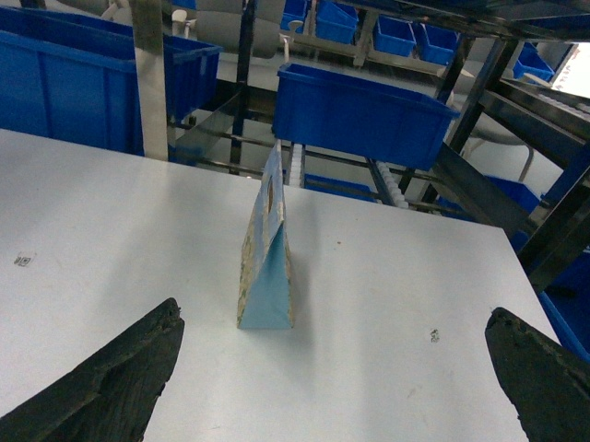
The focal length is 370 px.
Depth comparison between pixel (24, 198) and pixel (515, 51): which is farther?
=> From the camera's viewpoint, the farther of pixel (24, 198) and pixel (515, 51) is pixel (515, 51).
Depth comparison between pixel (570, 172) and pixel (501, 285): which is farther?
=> From the camera's viewpoint, the farther of pixel (570, 172) and pixel (501, 285) is pixel (570, 172).
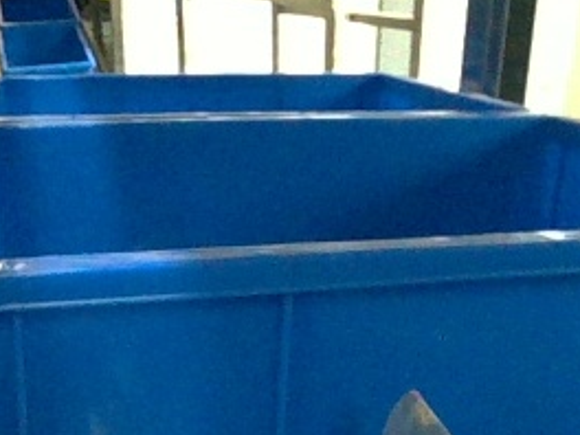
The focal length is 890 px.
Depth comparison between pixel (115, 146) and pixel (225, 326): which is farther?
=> From the camera's viewpoint, the farther of pixel (115, 146) and pixel (225, 326) is pixel (115, 146).
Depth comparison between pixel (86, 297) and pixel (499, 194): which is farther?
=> From the camera's viewpoint, the farther of pixel (86, 297) and pixel (499, 194) is pixel (499, 194).
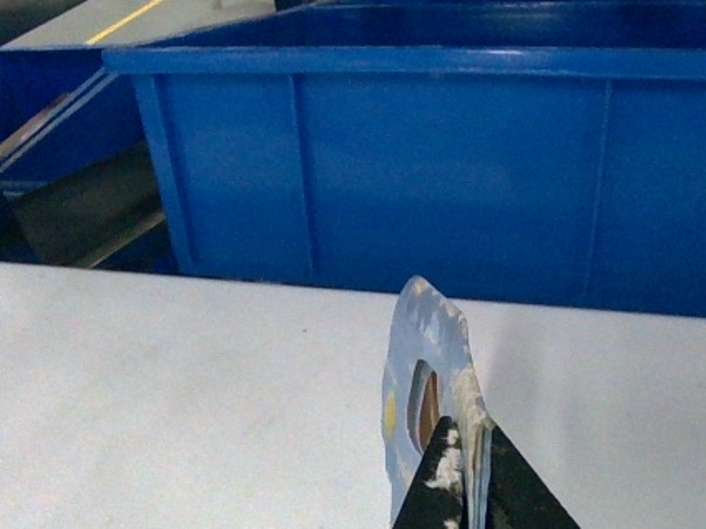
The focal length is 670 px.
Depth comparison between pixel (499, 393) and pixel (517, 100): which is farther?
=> From the camera's viewpoint, the farther of pixel (499, 393) and pixel (517, 100) is pixel (517, 100).
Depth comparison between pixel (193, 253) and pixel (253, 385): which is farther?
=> From the camera's viewpoint, the farther of pixel (193, 253) and pixel (253, 385) is pixel (193, 253).
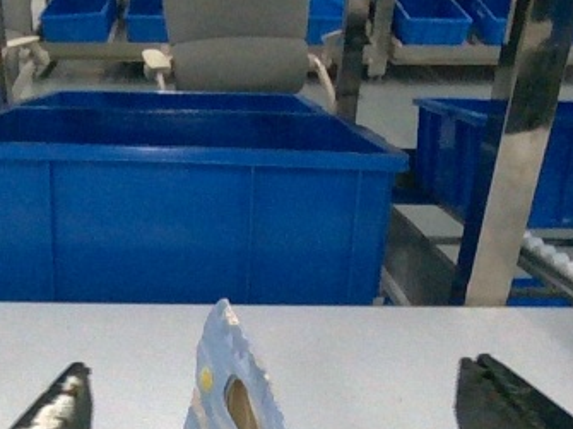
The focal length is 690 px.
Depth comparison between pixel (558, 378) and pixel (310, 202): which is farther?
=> From the camera's viewpoint, the farther of pixel (558, 378) and pixel (310, 202) is pixel (310, 202).
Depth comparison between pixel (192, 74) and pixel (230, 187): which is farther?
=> From the camera's viewpoint, the farther of pixel (192, 74) and pixel (230, 187) is pixel (192, 74).
